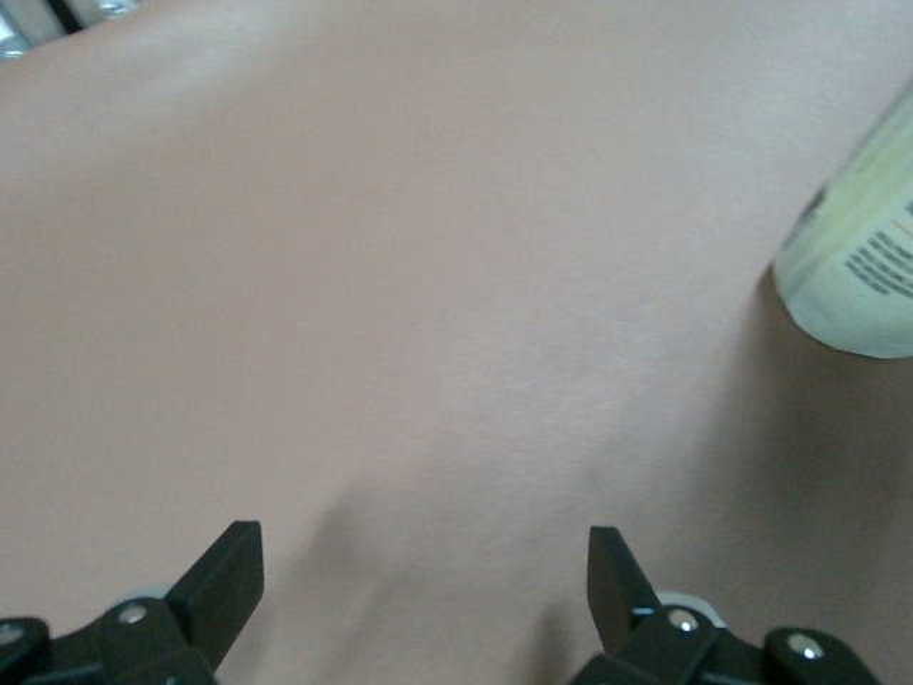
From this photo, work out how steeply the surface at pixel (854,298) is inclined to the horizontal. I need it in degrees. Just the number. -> 89
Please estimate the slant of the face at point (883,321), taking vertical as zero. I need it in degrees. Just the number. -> 3
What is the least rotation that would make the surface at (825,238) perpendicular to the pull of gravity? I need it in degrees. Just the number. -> 89
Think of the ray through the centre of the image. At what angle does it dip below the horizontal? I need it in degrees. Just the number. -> 61
